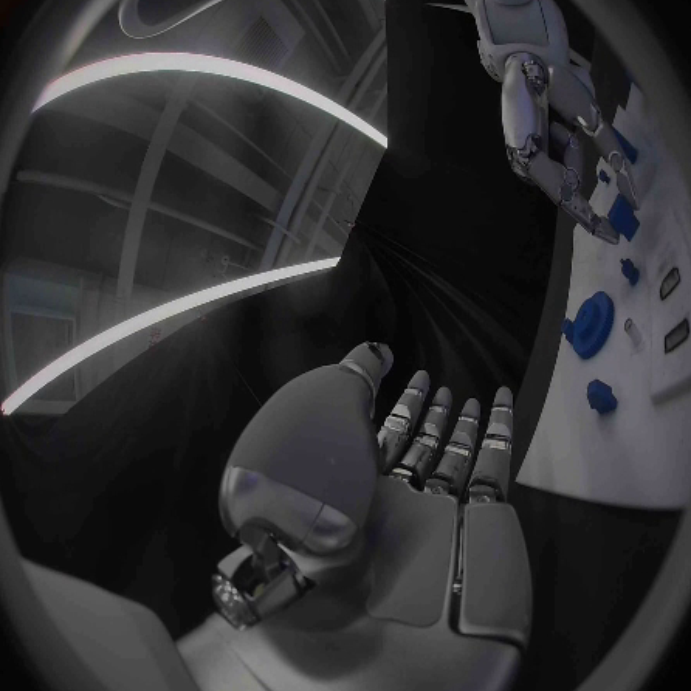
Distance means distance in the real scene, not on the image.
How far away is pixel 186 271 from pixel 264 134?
4.765 feet

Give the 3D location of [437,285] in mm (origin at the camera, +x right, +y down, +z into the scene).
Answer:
(551, -288, 1187)

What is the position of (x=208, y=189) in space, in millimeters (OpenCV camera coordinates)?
(-1348, -1231, 1628)

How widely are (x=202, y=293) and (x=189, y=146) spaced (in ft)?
3.72

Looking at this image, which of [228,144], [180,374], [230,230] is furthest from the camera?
[230,230]

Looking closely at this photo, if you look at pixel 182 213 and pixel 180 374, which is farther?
pixel 182 213

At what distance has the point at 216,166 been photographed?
1548 millimetres

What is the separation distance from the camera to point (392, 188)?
1389mm

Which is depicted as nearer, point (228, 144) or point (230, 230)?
point (228, 144)

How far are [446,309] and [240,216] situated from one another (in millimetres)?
2219

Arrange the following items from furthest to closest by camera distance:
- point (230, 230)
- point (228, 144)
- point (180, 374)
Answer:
1. point (230, 230)
2. point (228, 144)
3. point (180, 374)

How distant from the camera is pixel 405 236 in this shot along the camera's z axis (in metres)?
1.33

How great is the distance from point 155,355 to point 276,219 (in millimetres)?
2193

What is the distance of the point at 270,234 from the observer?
247.3 cm

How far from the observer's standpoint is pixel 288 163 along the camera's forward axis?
2131 mm

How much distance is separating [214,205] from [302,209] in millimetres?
1130

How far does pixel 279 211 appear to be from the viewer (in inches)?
93.69

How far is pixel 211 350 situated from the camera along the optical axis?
0.77m

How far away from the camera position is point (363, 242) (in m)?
1.53

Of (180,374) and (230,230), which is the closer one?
(180,374)

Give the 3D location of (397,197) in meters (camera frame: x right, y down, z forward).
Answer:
(0.371, -0.854, 1.369)

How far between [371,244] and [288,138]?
1.60m

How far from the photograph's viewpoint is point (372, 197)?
1.48m
